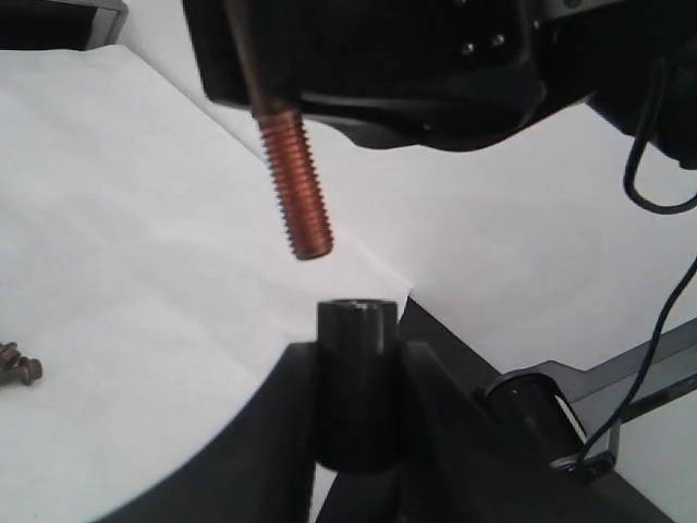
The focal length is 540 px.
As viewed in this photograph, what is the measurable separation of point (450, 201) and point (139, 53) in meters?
0.561

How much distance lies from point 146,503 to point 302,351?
0.163 ft

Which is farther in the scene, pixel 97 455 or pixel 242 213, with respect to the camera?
pixel 242 213

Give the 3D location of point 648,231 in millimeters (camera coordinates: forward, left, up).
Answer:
(689, -380, 9)

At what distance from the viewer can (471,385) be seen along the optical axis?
29.22 inches

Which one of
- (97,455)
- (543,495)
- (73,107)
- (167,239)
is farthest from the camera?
(73,107)

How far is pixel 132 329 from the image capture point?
0.471 meters

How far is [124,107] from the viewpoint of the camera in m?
0.740

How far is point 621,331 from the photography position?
2.417 feet

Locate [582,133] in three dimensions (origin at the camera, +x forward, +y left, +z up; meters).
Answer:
(0.687, -0.295, 0.133)

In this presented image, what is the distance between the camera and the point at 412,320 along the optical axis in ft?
2.564

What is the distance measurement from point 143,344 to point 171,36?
58.1 centimetres

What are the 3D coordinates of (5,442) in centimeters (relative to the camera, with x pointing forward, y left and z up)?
(34.6, 21.9, -13.1)

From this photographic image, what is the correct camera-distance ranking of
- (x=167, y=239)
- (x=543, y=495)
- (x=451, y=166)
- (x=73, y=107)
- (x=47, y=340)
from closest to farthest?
(x=543, y=495) → (x=47, y=340) → (x=167, y=239) → (x=73, y=107) → (x=451, y=166)

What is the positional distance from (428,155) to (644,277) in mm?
325

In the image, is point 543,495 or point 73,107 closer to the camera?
point 543,495

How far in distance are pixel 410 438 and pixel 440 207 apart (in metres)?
0.700

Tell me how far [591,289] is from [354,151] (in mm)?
385

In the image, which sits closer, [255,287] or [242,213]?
[255,287]

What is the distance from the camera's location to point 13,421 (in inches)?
14.13

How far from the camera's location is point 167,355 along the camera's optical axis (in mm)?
472

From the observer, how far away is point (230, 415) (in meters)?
0.463

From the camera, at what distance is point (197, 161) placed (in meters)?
0.745
